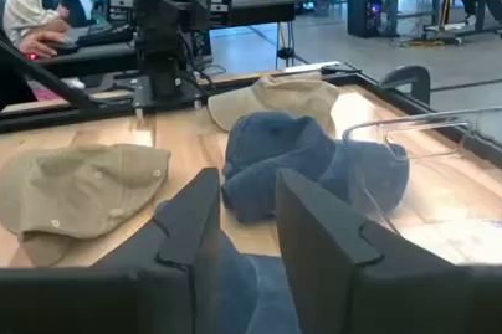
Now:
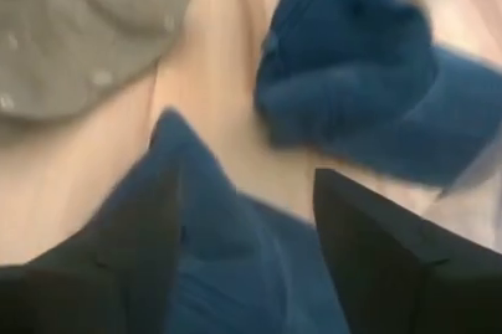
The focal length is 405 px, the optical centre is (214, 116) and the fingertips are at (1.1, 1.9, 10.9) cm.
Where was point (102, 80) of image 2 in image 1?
[116, 212]
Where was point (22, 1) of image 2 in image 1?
[60, 178]
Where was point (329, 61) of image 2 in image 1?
[265, 160]
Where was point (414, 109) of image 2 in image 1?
[326, 172]
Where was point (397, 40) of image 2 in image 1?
[302, 137]
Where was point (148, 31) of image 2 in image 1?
[144, 183]
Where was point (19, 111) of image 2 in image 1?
[64, 229]
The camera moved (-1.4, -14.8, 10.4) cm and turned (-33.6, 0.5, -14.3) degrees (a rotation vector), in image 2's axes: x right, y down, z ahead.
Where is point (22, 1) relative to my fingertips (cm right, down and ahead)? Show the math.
Same point in image 1: (60, 178)
Lens distortion: small
With the camera's turn undone = (60, 178) rotated by (33.6, -0.5, 14.3) degrees = (58, -118)
Shift in y = -118 − 1 = -119 px
Pixels from centre = -118 − 116 = -234 px
Depth = (focal length × move down − pixels from centre × move ahead) / shift = (405 × (-14.8) − (-234) × 10.4) / (-119) = (-5994 − (-2433.6)) / (-119) = -3560.4 / (-119) = 29.9 cm
Right of the camera = (x − centre x) × depth / focal length = (22 − 214) × 29.9 / 405 = -14.2 cm
Down from the camera = (y − centre y) × depth / focal length = (1 − 116) × 29.9 / 405 = -8.5 cm
Offset = (right, down, depth) − fingertips = (-14.2, -8.5, 29.9) − (1.1, 1.9, 10.9) = (-15.3, -10.4, 19.0) cm
Would closing now pinch that exact spot? no
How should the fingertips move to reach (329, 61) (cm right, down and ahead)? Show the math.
Same point in image 1: (265, 160)
Lens distortion: small
With the camera's turn undone = (265, 160) rotated by (33.6, -0.5, 14.3) degrees = (285, -78)
Shift in y = -78 − 61 = -139 px
Pixels from centre = -78 − 116 = -194 px
Depth = (focal length × move down − pixels from centre × move ahead) / shift = (405 × (-14.8) − (-194) × 10.4) / (-139) = (-5994 − (-2017.6)) / (-139) = -3976.4 / (-139) = 28.6 cm
Right of the camera = (x − centre x) × depth / focal length = (329 − 214) × 28.6 / 405 = 8.1 cm
Down from the camera = (y − centre y) × depth / focal length = (61 − 116) × 28.6 / 405 = -3.9 cm
Offset = (right, down, depth) − fingertips = (8.1, -3.9, 28.6) − (1.1, 1.9, 10.9) = (7.0, -5.8, 17.7) cm
Would closing now pinch that exact spot? no
